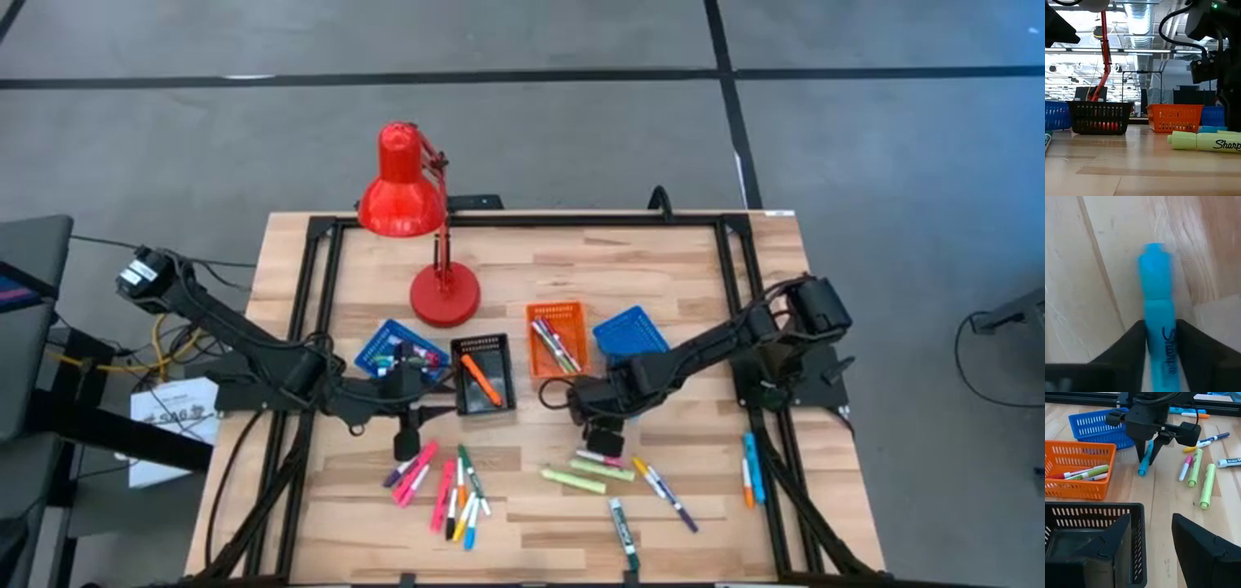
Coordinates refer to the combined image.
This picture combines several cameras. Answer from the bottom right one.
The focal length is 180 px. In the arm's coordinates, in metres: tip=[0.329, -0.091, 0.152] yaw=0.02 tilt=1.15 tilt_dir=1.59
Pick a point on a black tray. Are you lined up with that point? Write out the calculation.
Black tray: pixel (1075, 534)
Where the gripper would land if lowered vertically: (1147, 582)
Gap right in the picture ≈ -0.108 m
Gap up in the picture ≈ 0.087 m
Picture right, in the arm's axes = (cos(yaw), sin(yaw)) = (cos(0.02), sin(0.02)) = (1.000, 0.020)
Picture up, in the arm's axes = (-sin(yaw), cos(yaw)) = (-0.020, 1.000)
Move = gap right × picture right + gap up × picture up = -0.108 × (1.000, 0.020) + 0.087 × (-0.020, 1.000) = (-0.110, 0.085) m
Target = tip + move = (0.329, -0.091) + (-0.110, 0.085) = (0.219, -0.006) m
Length of the move = √((-0.110)² + 0.085²) = 0.139 m
Lined up (within 0.02 m)? 0.139 ≥ 0.02, so no
